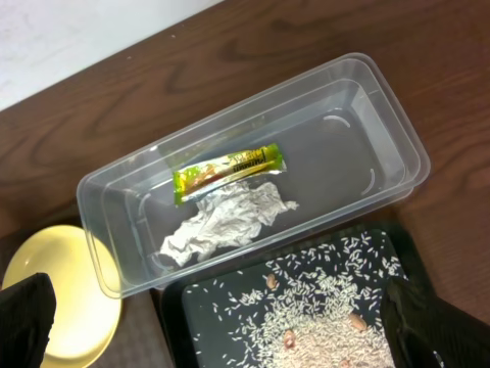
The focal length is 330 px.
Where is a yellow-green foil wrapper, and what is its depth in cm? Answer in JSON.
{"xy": [212, 173], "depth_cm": 39.3}
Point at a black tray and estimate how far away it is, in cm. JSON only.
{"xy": [390, 234], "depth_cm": 35.4}
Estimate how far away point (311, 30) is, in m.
0.424
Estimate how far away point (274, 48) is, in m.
0.433
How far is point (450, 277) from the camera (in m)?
0.334
